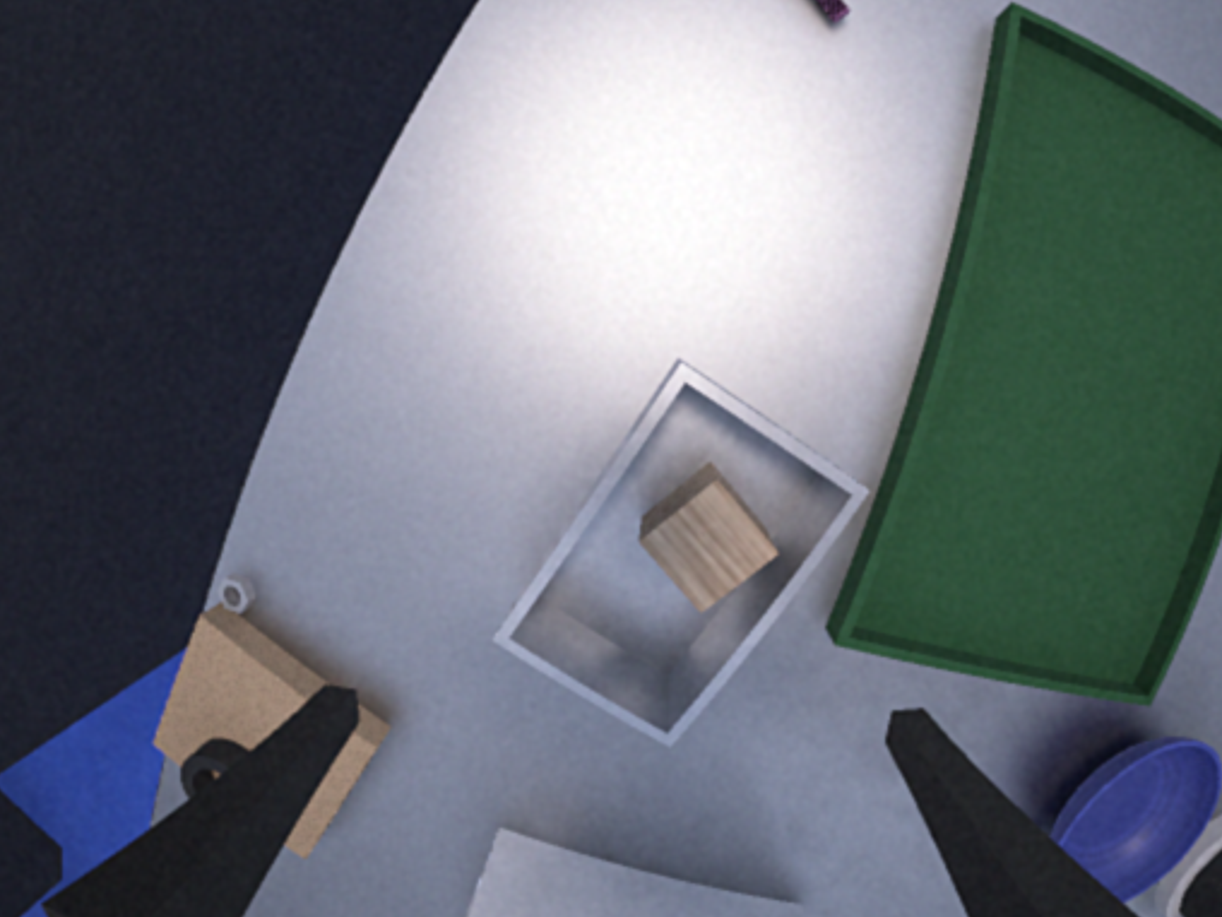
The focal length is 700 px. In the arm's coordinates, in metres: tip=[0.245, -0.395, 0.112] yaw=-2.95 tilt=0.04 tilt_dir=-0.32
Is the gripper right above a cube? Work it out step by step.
Cube: pixel (706, 537)
Spot straight below the gripper: (646, 511)
Error right in the image ≈ 0.021 m
Error up in the image ≈ 0.000 m
Image right, in the arm's axes = (cos(yaw), sin(yaw)) = (cos(-2.95), sin(-2.95)) = (-0.982, -0.190)
Image up, in the arm's axes = (-sin(yaw), cos(yaw)) = (0.190, -0.982)
Move = error right * image right + error up * image up = 0.021 * (-0.982, -0.190) + 0.000 * (0.190, -0.982) = (-0.021, -0.004) m
New position = tip + move = (0.245, -0.395) + (-0.021, -0.004) = (0.224, -0.399) m
Length of the move = sqrt((-0.021)^2 + (-0.004)^2) = 0.021 m
Lined up (within 0.02 m)? 0.021 >= 0.02, so no
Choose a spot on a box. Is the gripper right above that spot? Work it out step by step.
Box: pixel (248, 701)
Spot straight below the gripper: (646, 511)
Error right in the image ≈ -0.183 m
Error up in the image ≈ -0.106 m
Image right, in the arm's axes = (cos(yaw), sin(yaw)) = (cos(-2.95), sin(-2.95)) = (-0.982, -0.190)
Image up, in the arm's axes = (-sin(yaw), cos(yaw)) = (0.190, -0.982)
Move = error right * image right + error up * image up = -0.183 * (-0.982, -0.190) + (-0.106) * (0.190, -0.982) = (0.160, 0.139) m
New position = tip + move = (0.245, -0.395) + (0.160, 0.139) = (0.405, -0.256) m
Length of the move = sqrt(0.160^2 + 0.139^2) = 0.212 m
Lined up (within 0.02 m)? 0.212 >= 0.02, so no
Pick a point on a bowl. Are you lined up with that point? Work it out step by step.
Bowl: pixel (1141, 812)
Spot straight below the gripper: (646, 511)
Error right in the image ≈ 0.297 m
Error up in the image ≈ -0.184 m
Image right, in the arm's axes = (cos(yaw), sin(yaw)) = (cos(-2.95), sin(-2.95)) = (-0.982, -0.190)
Image up, in the arm's axes = (-sin(yaw), cos(yaw)) = (0.190, -0.982)
Move = error right * image right + error up * image up = 0.297 * (-0.982, -0.190) + (-0.184) * (0.190, -0.982) = (-0.327, 0.124) m
New position = tip + move = (0.245, -0.395) + (-0.327, 0.124) = (-0.082, -0.271) m
Length of the move = sqrt((-0.327)^2 + 0.124^2) = 0.350 m
Lined up (within 0.02 m)? 0.350 >= 0.02, so no
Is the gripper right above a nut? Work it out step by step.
Nut: pixel (232, 598)
Spot straight below the gripper: (646, 511)
Error right in the image ≈ -0.196 m
Error up in the image ≈ -0.061 m
Image right, in the arm's axes = (cos(yaw), sin(yaw)) = (cos(-2.95), sin(-2.95)) = (-0.982, -0.190)
Image up, in the arm's axes = (-sin(yaw), cos(yaw)) = (0.190, -0.982)
Move = error right * image right + error up * image up = -0.196 * (-0.982, -0.190) + (-0.061) * (0.190, -0.982) = (0.181, 0.097) m
New position = tip + move = (0.245, -0.395) + (0.181, 0.097) = (0.426, -0.298) m
Length of the move = sqrt(0.181^2 + 0.097^2) = 0.205 m
Lined up (within 0.02 m)? 0.205 >= 0.02, so no
